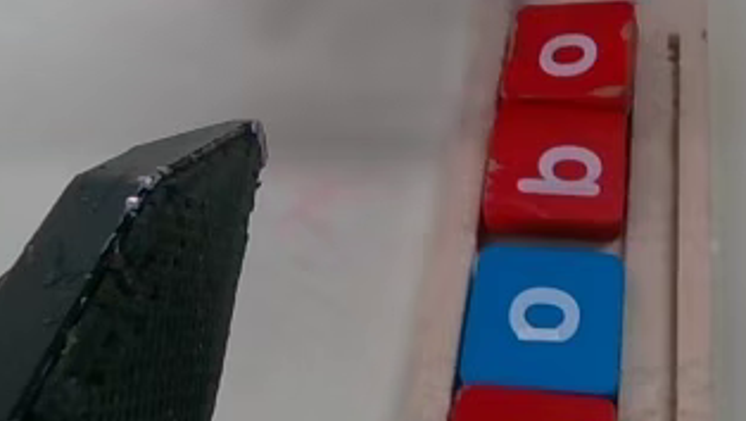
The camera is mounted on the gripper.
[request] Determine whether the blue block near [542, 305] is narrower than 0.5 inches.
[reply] no
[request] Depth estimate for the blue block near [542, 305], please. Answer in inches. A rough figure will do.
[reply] 7 inches
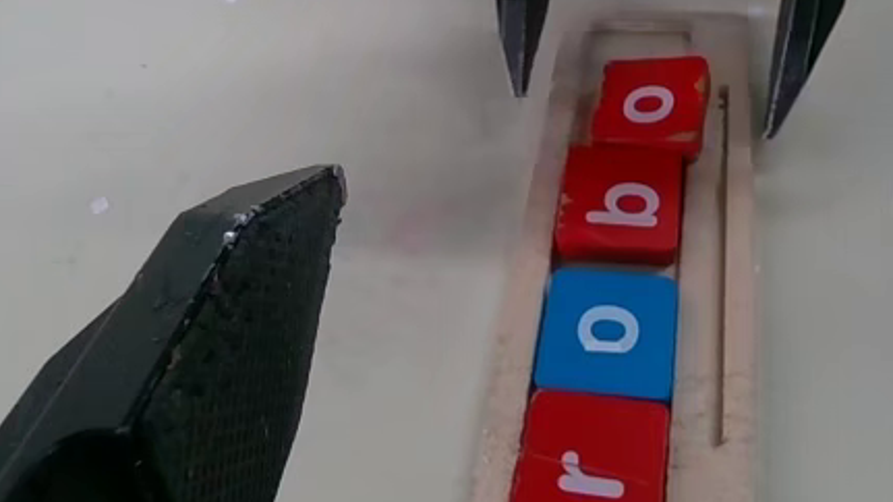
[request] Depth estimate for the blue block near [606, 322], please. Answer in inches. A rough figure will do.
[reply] 8 inches
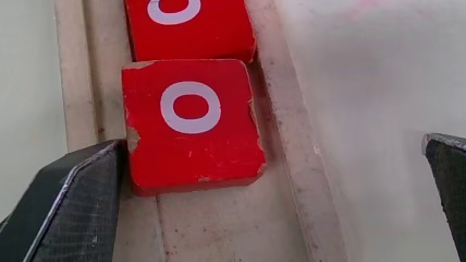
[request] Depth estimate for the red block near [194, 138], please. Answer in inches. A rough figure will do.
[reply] 4 inches
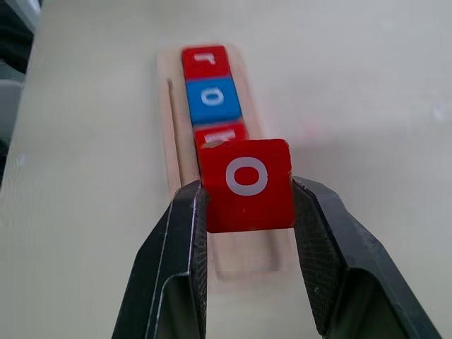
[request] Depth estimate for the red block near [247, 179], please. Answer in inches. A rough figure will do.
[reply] 4 inches
